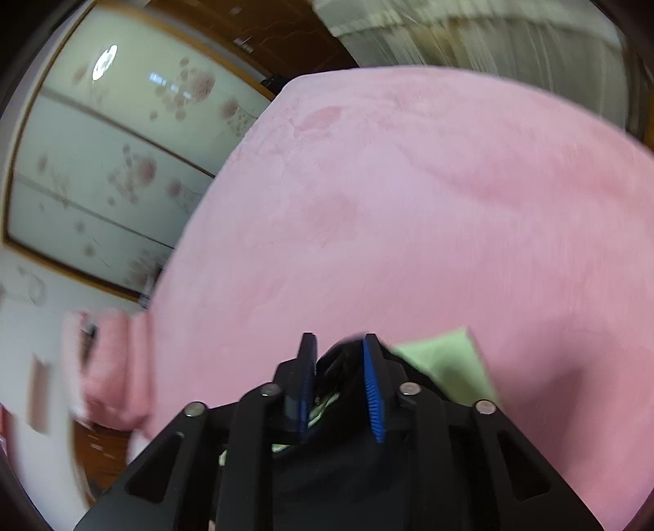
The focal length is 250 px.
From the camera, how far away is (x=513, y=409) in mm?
193

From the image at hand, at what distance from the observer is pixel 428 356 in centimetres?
27.5

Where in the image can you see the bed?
(409, 204)
